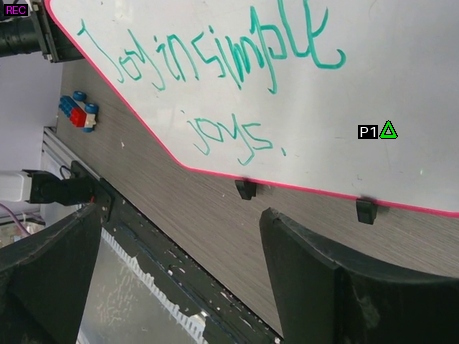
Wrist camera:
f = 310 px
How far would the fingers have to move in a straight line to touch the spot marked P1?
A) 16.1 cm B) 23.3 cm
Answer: A
